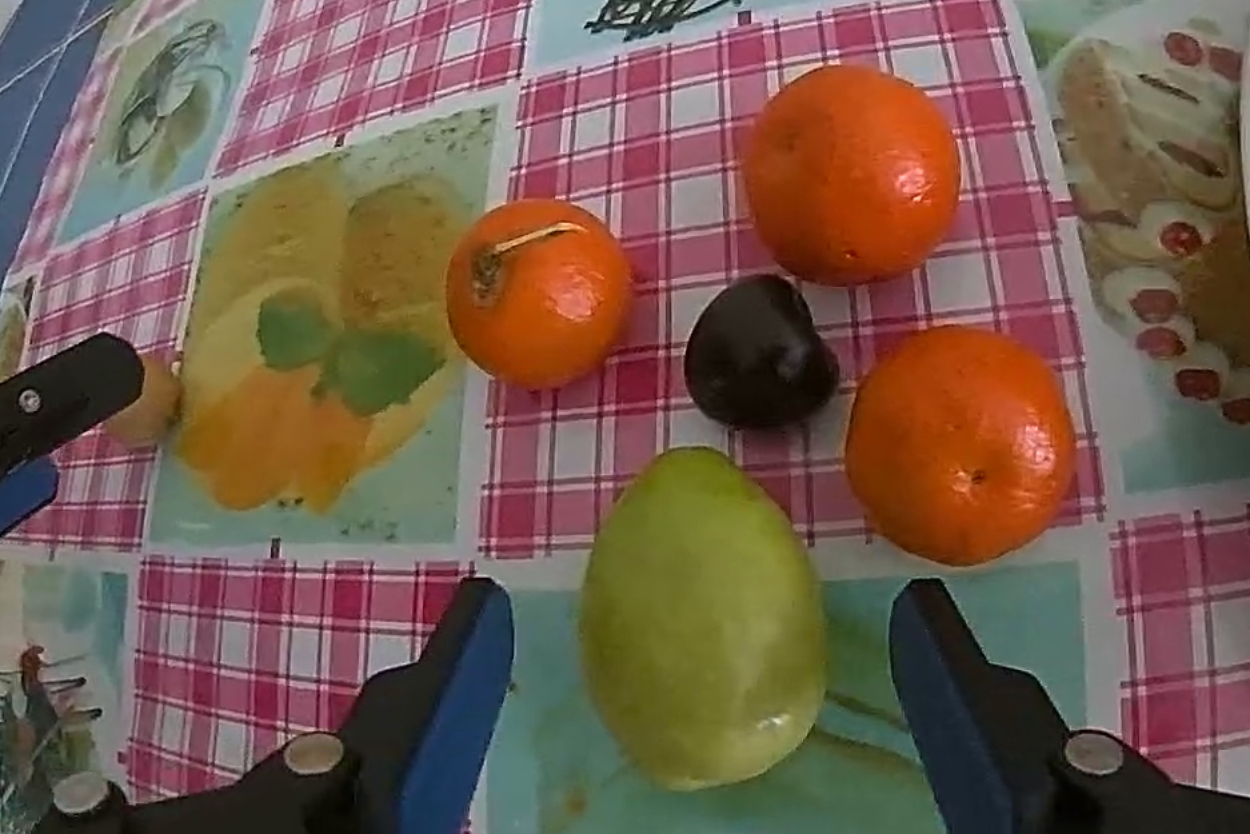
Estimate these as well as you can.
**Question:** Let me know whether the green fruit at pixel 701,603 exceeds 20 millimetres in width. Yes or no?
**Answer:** Yes.

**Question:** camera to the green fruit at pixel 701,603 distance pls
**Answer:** 113 millimetres.

